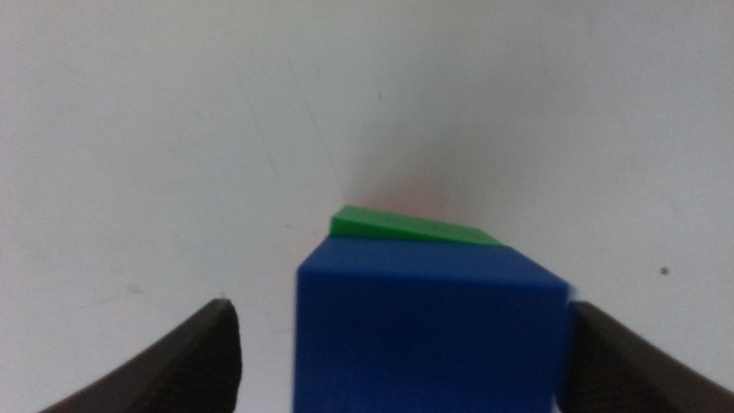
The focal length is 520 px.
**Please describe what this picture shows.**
The picture shows a blue block in front of a green one, with dark gripper fingers on either side, above a pale, lightly marked surface.

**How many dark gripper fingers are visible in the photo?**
Two gripper fingers

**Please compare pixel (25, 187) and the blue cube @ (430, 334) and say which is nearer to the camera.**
blue cube @ (430, 334)

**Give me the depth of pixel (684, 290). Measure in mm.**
241

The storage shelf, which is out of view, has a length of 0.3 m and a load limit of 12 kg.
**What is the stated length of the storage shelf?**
The stated length of the storage shelf is 0.3 m.

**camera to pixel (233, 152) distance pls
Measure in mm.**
236

